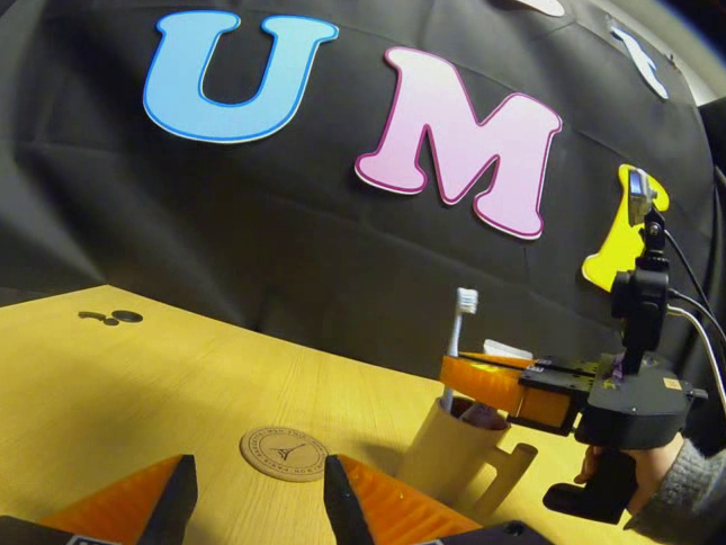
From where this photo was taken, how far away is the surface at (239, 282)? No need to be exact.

Roughly 61 cm

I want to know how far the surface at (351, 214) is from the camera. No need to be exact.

Roughly 59 cm

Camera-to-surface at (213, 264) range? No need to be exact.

Roughly 60 cm

